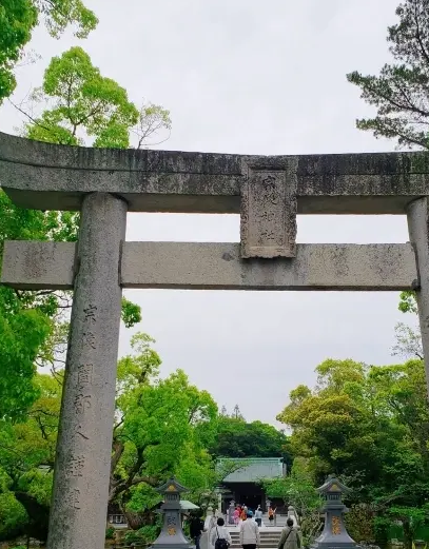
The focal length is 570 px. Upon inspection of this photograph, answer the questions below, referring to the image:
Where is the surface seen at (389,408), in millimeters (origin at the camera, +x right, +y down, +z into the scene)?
(8822, 6742, 27665)

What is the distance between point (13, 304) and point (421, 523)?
16.6 meters

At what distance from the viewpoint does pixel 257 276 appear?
6554 millimetres

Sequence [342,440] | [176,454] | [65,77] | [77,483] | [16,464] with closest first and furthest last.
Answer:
1. [77,483]
2. [65,77]
3. [16,464]
4. [176,454]
5. [342,440]

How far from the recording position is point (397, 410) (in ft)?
81.9

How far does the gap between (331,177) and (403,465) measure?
17.6 m

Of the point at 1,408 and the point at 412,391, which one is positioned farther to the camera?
the point at 412,391

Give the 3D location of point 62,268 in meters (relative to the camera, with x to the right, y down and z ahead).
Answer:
(-1.73, -0.06, 6.60)

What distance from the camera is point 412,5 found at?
10.6m

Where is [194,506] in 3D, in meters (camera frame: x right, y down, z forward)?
(-0.78, 8.95, 21.31)

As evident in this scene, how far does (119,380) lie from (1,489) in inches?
216

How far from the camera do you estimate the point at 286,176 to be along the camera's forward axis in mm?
6877

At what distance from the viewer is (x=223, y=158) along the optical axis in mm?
6962

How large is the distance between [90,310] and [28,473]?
11981 millimetres

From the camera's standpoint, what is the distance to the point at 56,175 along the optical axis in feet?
22.3

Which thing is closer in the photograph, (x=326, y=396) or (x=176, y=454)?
(x=176, y=454)

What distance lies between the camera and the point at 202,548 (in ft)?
71.2

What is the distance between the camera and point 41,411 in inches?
614

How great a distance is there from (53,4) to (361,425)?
22355mm

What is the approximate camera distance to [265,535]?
86.2ft

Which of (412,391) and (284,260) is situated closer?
(284,260)

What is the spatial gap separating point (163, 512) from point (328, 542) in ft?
18.9

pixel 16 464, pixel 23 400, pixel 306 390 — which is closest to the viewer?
pixel 23 400
